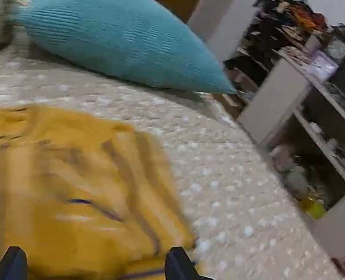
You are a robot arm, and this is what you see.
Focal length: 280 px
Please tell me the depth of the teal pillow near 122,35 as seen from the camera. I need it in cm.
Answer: 43.2 cm
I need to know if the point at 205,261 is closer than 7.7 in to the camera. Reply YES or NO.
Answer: NO
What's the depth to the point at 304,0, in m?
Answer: 1.818 m
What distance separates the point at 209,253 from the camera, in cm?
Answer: 30.1 cm
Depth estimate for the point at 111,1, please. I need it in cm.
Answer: 44.3 cm
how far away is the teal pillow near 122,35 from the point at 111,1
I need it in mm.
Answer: 79 mm
